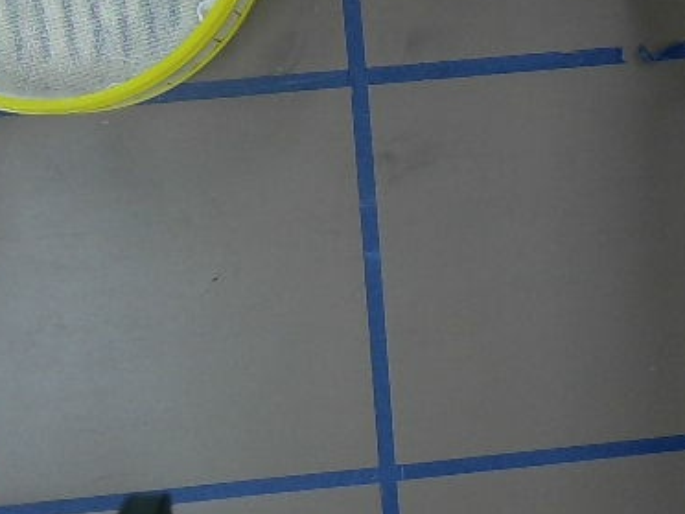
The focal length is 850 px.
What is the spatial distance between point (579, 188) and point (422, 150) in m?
0.096

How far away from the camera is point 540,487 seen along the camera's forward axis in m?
0.533

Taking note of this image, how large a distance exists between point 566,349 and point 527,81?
0.532ft

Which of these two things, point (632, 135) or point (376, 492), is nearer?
point (632, 135)

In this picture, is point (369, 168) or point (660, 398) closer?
point (369, 168)

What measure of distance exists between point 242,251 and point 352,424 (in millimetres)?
124

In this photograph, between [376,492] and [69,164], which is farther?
[376,492]

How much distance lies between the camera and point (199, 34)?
0.404 meters

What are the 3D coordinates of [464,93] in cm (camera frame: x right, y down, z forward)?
(7.0, -9.4, 48.2)

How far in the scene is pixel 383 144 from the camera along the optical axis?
487 millimetres

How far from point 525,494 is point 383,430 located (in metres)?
0.098

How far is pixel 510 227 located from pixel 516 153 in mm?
44

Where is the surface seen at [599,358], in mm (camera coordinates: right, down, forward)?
(155, 61, 517)

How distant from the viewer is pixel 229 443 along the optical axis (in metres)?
0.521

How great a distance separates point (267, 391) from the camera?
0.515 m

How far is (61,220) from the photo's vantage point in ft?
1.610

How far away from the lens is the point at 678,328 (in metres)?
0.514

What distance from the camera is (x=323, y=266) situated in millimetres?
500

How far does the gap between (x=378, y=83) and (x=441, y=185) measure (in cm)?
6.9

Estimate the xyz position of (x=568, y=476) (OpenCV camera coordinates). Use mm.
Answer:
(139, 134, 532)

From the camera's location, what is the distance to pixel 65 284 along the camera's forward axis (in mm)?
499
